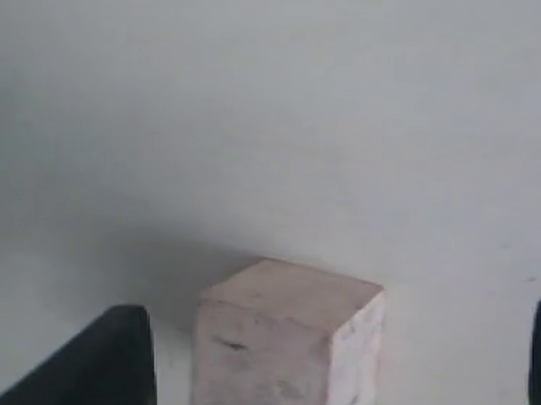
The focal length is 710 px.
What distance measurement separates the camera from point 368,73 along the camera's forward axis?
19.4 cm

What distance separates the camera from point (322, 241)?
0.212 meters

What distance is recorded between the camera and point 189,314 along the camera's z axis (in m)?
0.243

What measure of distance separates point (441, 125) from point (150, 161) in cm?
9.9

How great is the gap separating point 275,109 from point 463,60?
5.8cm

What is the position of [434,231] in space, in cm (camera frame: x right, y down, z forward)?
(4.5, 0.8, 19.4)

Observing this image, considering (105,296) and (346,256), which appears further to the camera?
(105,296)

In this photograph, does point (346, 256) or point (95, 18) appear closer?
point (346, 256)

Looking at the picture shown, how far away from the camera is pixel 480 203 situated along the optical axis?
0.609 feet

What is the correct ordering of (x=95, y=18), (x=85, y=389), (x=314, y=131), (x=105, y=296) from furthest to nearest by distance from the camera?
(x=105, y=296) > (x=95, y=18) > (x=314, y=131) > (x=85, y=389)

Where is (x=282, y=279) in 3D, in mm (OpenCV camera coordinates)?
(4, 22, 205)

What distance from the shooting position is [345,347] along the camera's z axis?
18.3cm

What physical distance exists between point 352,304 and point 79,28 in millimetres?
130

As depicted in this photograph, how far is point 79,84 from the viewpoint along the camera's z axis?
0.247 m

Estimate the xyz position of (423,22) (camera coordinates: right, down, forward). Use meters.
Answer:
(0.040, -0.048, 0.184)

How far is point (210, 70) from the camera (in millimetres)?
220

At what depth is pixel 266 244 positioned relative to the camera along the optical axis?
222 mm

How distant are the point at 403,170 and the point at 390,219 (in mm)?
15

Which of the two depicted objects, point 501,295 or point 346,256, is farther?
point 346,256

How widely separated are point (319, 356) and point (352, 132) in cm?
6.3

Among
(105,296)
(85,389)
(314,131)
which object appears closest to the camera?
(85,389)

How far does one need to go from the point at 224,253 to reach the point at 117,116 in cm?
5.8

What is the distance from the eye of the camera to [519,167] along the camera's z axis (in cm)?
17.9
